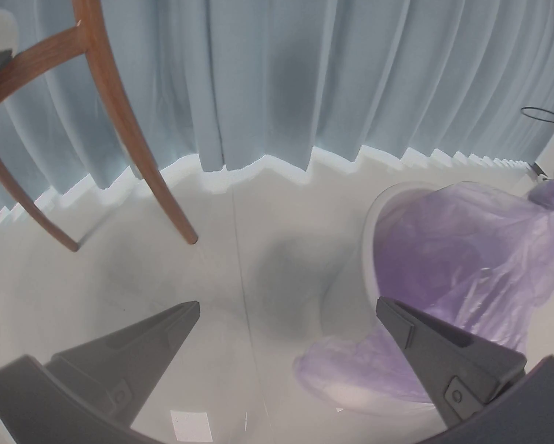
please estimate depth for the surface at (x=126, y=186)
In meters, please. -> approx. 0.483 meters
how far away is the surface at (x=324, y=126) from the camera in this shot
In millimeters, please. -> approx. 530 millimeters
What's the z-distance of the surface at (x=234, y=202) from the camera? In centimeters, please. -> approx. 47.8 centimeters
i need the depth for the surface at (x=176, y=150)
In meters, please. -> approx. 0.484 meters
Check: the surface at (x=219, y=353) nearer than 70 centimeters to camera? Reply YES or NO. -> YES
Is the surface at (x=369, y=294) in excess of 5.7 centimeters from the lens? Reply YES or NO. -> YES
